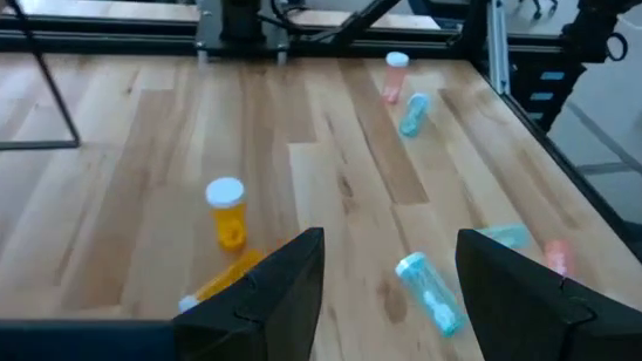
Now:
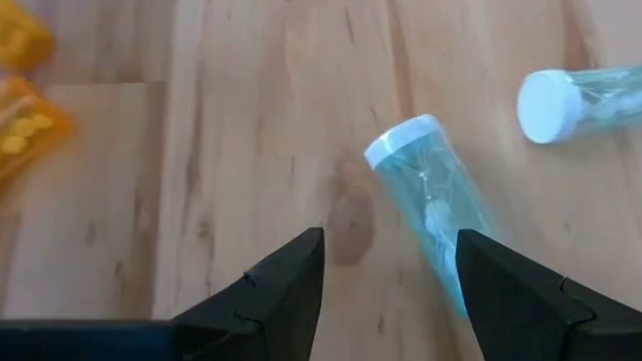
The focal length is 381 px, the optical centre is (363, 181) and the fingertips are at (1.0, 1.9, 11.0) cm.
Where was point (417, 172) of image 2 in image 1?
[419, 275]
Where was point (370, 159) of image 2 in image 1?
[398, 272]
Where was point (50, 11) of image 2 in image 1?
[245, 225]
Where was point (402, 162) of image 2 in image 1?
[412, 271]
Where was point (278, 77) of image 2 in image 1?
[349, 245]
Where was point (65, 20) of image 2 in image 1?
[248, 228]
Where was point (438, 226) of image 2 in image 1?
[431, 301]
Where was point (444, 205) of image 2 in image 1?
[432, 291]
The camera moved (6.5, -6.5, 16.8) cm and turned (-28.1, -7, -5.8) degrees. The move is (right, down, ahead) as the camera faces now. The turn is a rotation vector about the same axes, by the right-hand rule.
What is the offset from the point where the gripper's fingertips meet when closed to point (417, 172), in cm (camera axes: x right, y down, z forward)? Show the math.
Match in image 1: (419, 275)
Lens distortion: small
Corrected for the turn = (419, 275) rotated by (28.1, 7, 5.8) degrees = (468, 92)
Parallax in y = 92 - 172 = -80 px
Pixels from centre = 92 - 181 = -89 px
Depth = (focal length * move down - pixels from centre * move ahead) / parallax = (381 * (-6.5) - (-89) * 16.8) / (-80) = (-2476.5 - (-1495.2)) / (-80) = -981.3 / (-80) = 12.3 cm
Right of the camera = (x - centre x) * depth / focal length = (417 - 363) * 12.3 / 381 = 1.7 cm
Down from the camera = (y - centre y) * depth / focal length = (172 - 181) * 12.3 / 381 = -0.3 cm
Offset = (right, down, depth) - fingertips = (1.7, -0.3, 12.3) - (1.0, 1.9, 11.0) = (0.7, -2.2, 1.3) cm
Would closing now pinch that exact spot? no
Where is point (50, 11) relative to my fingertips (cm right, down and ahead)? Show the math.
Match in image 1: (245, 225)
Lens distortion: small
Corrected for the turn = (245, 225) rotated by (28.1, 7, 5.8) degrees = (294, 22)
Parallax in x = 294 - 50 = 244 px
Pixels from centre = 294 - 363 = -69 px
Depth = (focal length * move right - pixels from centre * move ahead) / parallax = (381 * 6.5 - (-69) * 16.8) / 244 = (2476.5 - (-1159.2)) / 244 = 3635.7 / 244 = 14.9 cm
Right of the camera ≈ -12.4 cm
Down from the camera ≈ -6.7 cm
Offset = (right, down, depth) - fingertips = (-12.4, -6.7, 14.9) - (1.0, 1.9, 11.0) = (-13.4, -8.6, 3.9) cm
Would closing now pinch that exact spot? no
